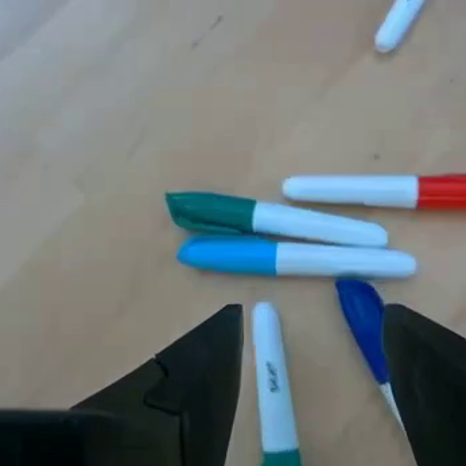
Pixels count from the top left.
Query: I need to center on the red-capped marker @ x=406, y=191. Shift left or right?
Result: right
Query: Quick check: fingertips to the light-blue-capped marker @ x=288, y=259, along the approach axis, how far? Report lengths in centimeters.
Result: 5.3
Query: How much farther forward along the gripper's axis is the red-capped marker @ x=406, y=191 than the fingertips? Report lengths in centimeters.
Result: 6.4
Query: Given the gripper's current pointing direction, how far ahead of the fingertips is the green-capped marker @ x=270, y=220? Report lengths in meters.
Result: 0.063
